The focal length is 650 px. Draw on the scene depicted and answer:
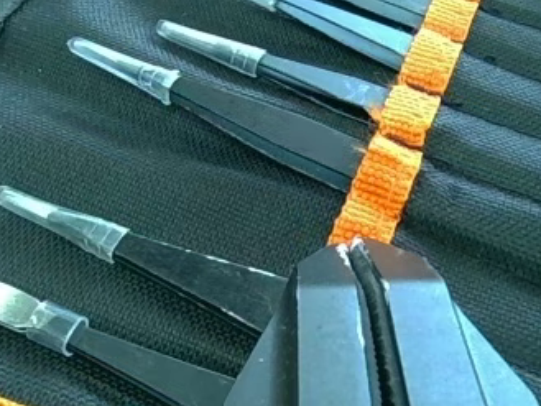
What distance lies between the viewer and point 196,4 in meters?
0.156

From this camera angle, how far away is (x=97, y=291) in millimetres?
114

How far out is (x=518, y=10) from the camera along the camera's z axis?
0.498ft

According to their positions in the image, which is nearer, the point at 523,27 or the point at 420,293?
the point at 420,293

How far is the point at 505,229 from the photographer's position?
11.7 cm

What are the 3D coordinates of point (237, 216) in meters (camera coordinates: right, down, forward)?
(-0.006, 0.003, 0.122)

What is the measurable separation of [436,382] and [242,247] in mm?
61

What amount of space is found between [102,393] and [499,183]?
0.081 meters

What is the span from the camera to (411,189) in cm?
12.1

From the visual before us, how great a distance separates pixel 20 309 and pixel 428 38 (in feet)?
0.332

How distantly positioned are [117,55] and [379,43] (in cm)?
5.7

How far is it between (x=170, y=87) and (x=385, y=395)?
8.8 centimetres

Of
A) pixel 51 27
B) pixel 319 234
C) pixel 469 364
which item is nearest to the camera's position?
pixel 469 364

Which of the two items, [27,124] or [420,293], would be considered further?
[27,124]

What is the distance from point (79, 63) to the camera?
0.141 metres

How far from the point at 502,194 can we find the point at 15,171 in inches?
3.65

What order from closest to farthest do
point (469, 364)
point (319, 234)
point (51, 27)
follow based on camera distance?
point (469, 364), point (319, 234), point (51, 27)

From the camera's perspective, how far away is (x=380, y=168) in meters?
0.123

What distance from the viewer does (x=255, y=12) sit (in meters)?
0.155

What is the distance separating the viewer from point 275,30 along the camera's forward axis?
0.502 feet

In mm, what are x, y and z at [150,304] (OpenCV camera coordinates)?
(-21, 18, 112)

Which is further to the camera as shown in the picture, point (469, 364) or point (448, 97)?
point (448, 97)

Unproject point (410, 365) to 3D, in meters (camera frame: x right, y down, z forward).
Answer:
(0.014, 0.017, 0.065)
